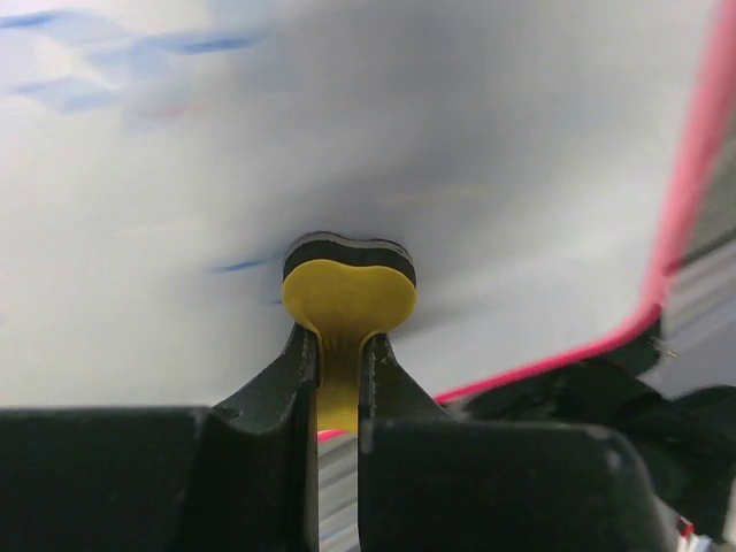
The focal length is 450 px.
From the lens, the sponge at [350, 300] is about 12 centimetres away.
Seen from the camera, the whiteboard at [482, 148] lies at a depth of 13 centimetres.
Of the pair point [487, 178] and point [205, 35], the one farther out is point [487, 178].
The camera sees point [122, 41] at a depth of 10 centimetres.
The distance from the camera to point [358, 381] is 9 centimetres.
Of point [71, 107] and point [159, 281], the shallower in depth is point [71, 107].
